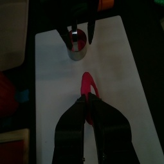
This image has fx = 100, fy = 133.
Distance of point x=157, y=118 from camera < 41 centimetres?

yes

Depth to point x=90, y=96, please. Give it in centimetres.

roughly 12.9 centimetres

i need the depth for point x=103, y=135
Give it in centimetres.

roughly 7.2 centimetres

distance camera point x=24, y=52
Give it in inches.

roughly 13.4 inches

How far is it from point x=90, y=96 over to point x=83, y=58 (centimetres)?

roughly 19.7 centimetres

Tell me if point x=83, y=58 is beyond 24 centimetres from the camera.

yes

